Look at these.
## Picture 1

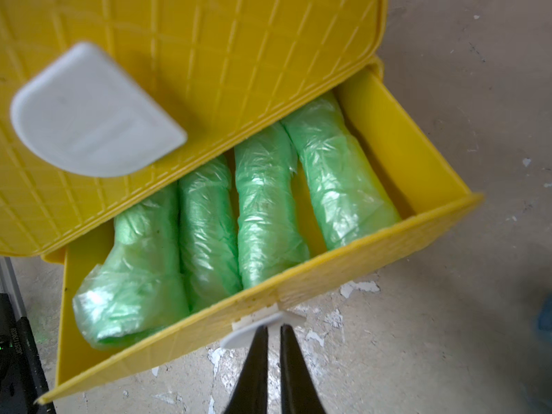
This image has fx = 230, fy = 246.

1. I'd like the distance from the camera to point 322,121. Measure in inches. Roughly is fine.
5
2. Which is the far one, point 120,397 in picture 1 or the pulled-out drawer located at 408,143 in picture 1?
point 120,397 in picture 1
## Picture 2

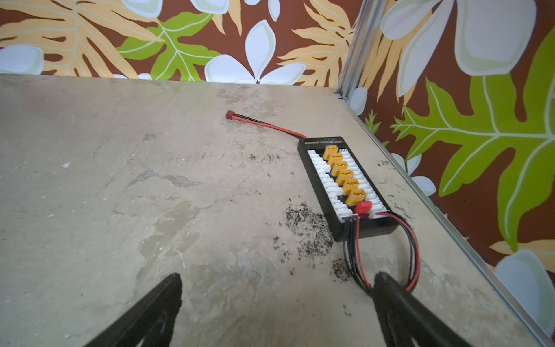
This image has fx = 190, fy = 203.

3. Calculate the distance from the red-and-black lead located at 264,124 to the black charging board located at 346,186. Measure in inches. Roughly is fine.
6
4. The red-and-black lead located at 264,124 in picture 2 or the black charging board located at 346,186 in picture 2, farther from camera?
red-and-black lead
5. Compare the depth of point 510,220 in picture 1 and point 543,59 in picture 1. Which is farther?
point 543,59 in picture 1
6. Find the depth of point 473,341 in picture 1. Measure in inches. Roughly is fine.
7
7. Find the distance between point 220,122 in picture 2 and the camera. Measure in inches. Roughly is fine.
12
